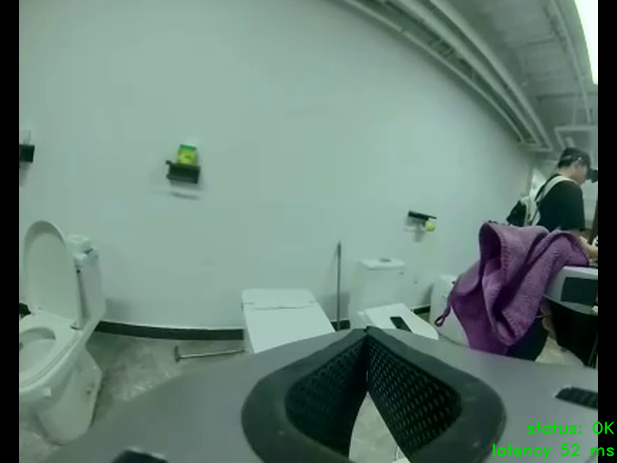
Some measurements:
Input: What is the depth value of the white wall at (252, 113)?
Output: 1.30 m
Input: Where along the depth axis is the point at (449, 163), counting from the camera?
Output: 2.00 m
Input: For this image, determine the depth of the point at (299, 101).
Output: 1.37 m
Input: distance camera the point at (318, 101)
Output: 1.41 m
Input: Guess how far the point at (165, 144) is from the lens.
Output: 1.17 m
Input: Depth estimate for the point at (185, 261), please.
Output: 1.35 m
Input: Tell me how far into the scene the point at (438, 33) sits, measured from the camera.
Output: 1.24 m
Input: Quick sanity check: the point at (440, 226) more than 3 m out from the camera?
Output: nope
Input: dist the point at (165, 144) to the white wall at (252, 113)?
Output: 0.56 m
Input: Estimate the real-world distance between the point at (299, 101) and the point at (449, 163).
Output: 1.74 m
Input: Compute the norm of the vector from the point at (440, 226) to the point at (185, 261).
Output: 2.40 m
